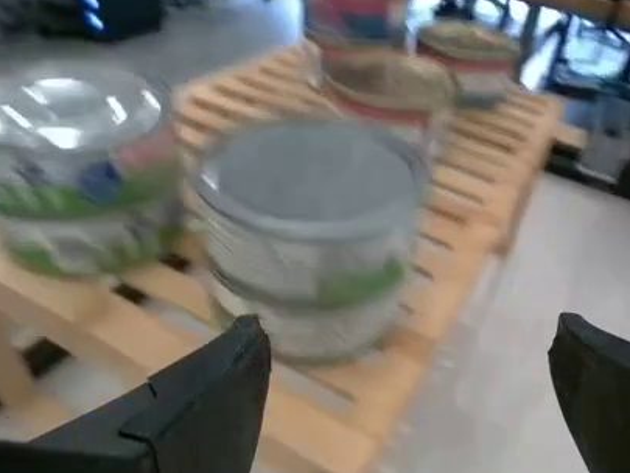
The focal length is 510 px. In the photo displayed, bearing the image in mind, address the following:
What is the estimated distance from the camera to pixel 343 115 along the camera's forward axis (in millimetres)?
307

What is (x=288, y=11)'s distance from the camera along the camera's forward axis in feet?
12.117

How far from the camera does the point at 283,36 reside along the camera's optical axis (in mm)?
3259

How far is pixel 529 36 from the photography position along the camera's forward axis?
1.835 metres

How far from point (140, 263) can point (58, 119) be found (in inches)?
2.62

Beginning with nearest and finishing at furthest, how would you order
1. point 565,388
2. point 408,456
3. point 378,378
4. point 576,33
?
point 565,388
point 378,378
point 408,456
point 576,33

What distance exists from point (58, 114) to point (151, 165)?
0.040 m

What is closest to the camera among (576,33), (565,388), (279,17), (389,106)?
(565,388)

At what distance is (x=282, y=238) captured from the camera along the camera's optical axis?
0.156 metres

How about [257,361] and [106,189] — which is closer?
[257,361]

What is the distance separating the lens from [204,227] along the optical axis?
17.9 cm

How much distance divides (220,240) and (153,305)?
0.235 ft

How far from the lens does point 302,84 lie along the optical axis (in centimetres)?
40.6

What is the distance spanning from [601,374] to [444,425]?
1.011 feet

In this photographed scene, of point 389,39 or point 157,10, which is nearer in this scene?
point 389,39

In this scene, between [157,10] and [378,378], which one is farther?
[157,10]

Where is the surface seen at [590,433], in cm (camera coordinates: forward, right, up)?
(8.4, 4.9, -3.5)

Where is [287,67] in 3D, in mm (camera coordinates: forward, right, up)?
(435, -23, 142)

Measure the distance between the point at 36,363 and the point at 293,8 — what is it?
12.545ft

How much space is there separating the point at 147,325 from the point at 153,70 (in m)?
2.782

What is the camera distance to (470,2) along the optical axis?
3.525 metres

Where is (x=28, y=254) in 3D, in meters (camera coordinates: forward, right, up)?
(0.217, -0.117, -0.008)

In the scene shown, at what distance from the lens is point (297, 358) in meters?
0.189
